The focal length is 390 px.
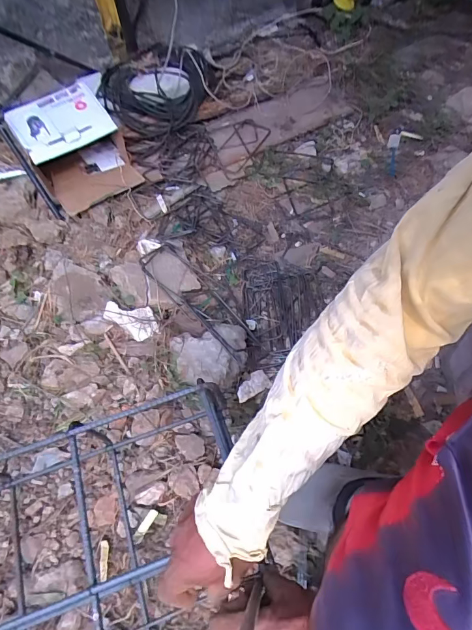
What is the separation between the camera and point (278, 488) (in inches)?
13.23

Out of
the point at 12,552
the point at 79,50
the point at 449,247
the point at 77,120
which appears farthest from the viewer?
the point at 79,50

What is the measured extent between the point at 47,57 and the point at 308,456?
4.207 feet

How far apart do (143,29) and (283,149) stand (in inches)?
23.72

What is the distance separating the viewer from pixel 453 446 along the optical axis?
272 millimetres

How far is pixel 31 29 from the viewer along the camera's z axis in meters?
1.053

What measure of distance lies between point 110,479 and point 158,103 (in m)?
0.978

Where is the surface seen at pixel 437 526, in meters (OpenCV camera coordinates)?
(0.116, 0.122, 0.223)

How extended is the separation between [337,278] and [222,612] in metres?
0.685

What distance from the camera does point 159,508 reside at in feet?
2.196

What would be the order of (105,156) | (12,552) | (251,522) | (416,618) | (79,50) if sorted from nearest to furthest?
(416,618)
(251,522)
(12,552)
(105,156)
(79,50)

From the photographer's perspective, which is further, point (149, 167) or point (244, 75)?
point (244, 75)

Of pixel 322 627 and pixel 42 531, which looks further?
pixel 42 531

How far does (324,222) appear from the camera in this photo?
0.963m

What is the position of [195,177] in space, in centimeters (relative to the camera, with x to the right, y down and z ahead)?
(-10.8, -36.8, 103.8)

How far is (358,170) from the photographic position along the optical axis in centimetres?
104.6

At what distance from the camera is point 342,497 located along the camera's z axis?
1.919ft

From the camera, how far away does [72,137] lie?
3.039ft

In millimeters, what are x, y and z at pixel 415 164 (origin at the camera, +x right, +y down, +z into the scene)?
(489, -411, 1053)

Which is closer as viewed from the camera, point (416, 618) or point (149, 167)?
point (416, 618)

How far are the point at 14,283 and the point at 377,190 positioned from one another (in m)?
0.921

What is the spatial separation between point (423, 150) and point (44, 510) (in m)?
1.212

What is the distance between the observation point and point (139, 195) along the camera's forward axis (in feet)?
3.286
